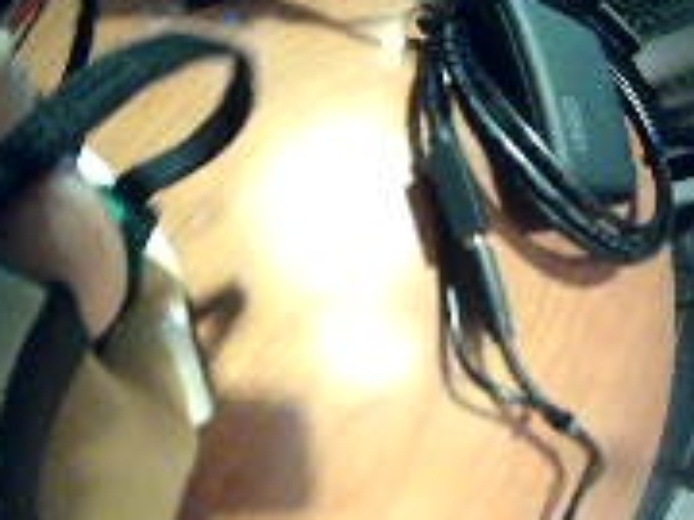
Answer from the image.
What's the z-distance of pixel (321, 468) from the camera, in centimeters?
7.3 centimeters

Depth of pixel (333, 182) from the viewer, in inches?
3.7 inches

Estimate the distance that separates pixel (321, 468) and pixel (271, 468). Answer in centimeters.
1.5 centimeters

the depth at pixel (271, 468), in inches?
2.8 inches

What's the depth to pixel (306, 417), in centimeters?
7.6 centimeters

